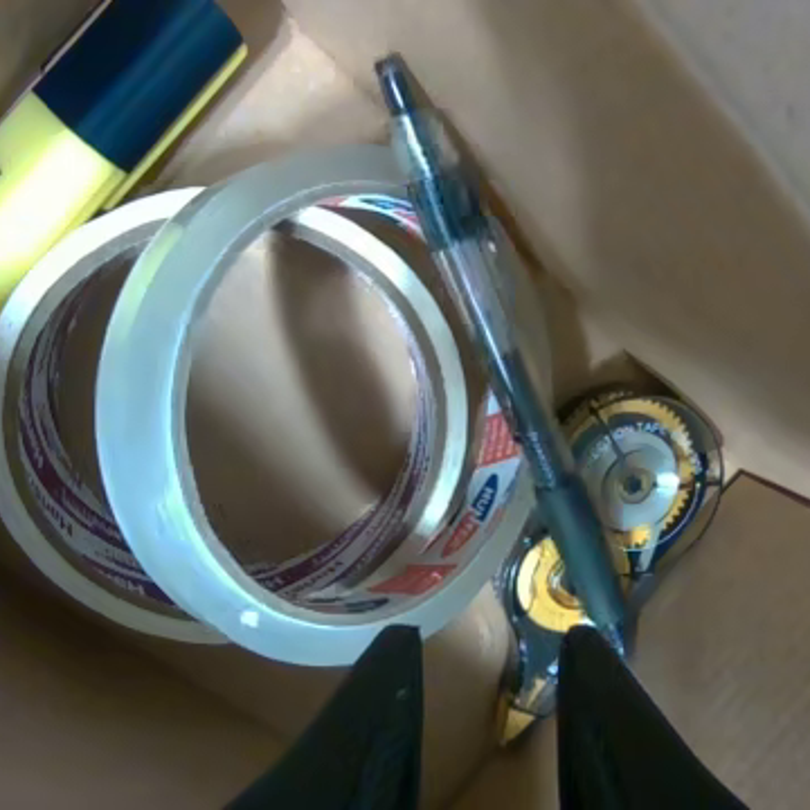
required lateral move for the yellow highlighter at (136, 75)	Left.
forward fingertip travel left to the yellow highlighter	6.8 centimeters.
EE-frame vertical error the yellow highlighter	6.8 centimeters up.
